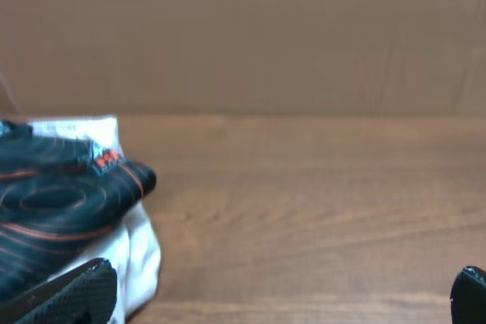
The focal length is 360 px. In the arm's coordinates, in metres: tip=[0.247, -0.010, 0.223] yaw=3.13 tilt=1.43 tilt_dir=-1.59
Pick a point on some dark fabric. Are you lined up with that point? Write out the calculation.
Dark fabric: pixel (36, 194)
Spot straight below the gripper: below the picture
Gap right in the picture ≈ -0.207 m
Gap up in the picture ≈ 0.167 m
Picture right, in the arm's axes = (cos(yaw), sin(yaw)) = (cos(3.13), sin(3.13)) = (-1.000, 0.012)
Picture up, in the arm's axes = (-sin(yaw), cos(yaw)) = (-0.012, -1.000)
Move = gap right × picture right + gap up × picture up = -0.207 × (-1.000, 0.012) + 0.167 × (-0.012, -1.000) = (0.205, -0.169) m
Target = tip + move = (0.247, -0.010) + (0.205, -0.169) = (0.452, -0.179) m
Distance to move = √(0.205² + (-0.169)²) = 0.266 m
Lined up (within 0.02 m)? 0.266 ≥ 0.02, so no
